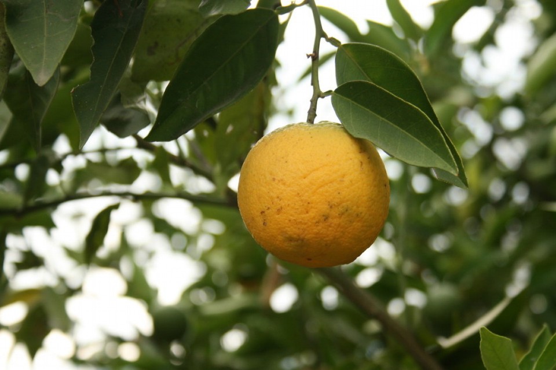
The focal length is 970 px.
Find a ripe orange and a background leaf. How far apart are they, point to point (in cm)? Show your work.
Ripe orange: pixel (314, 194), depth ≈ 45.5 cm
Background leaf: pixel (396, 85), depth ≈ 46.6 cm
Offset in the image plane ≈ 6.6 cm
Depth offset = 46.6 - 45.5 = 1.1 cm
Straight-line distance = sqrt(offset in the image plane^2 + depth offset^2) = sqrt(6.6^2 + 1.1^2) = 6.7 cm
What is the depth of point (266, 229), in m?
0.466
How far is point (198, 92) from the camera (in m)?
0.464
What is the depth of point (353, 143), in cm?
46.4
